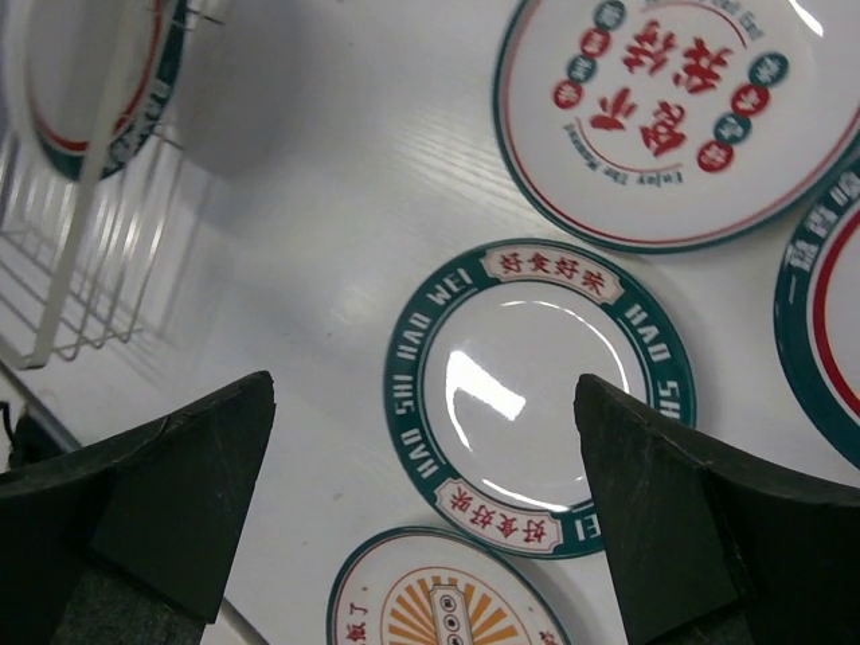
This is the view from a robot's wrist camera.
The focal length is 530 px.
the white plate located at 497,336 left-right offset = 4.2 centimeters to the right.
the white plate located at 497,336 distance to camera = 35.5 centimeters.
